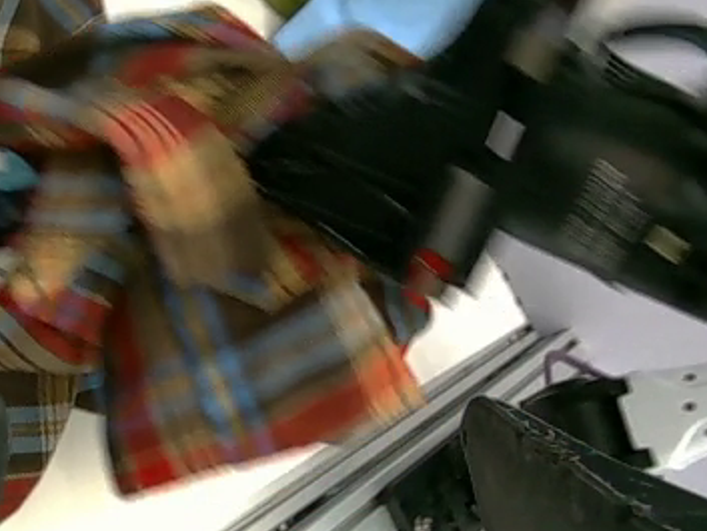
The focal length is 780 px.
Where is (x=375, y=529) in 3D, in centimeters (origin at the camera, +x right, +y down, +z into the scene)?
(1.5, 17.9, 52.4)

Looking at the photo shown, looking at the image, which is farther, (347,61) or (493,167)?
(347,61)

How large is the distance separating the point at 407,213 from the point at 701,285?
3.28 inches

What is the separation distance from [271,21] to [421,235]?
51.4cm

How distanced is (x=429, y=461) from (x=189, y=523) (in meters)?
0.216

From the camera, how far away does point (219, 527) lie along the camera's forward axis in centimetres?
43.2

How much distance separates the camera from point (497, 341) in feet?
2.520

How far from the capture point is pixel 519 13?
0.684ft

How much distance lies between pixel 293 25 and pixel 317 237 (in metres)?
0.453

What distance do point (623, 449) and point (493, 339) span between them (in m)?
0.262

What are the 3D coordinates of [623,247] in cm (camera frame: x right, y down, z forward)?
(7.3, -0.4, 22.6)

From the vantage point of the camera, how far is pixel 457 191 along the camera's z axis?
0.231 m

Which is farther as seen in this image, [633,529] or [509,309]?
[509,309]

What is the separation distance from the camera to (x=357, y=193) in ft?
0.833

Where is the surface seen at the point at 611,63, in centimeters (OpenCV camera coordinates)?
(7.0, -5.5, 22.8)

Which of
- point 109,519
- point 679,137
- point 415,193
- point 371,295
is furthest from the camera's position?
point 109,519

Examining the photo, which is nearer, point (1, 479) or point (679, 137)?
point (1, 479)

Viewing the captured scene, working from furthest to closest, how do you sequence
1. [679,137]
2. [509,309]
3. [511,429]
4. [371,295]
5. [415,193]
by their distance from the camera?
[509,309]
[371,295]
[415,193]
[679,137]
[511,429]

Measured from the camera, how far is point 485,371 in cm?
72.3

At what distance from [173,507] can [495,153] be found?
287 millimetres

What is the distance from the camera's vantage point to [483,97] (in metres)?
0.221

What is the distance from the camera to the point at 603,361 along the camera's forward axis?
2.872 ft

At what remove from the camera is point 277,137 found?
262mm
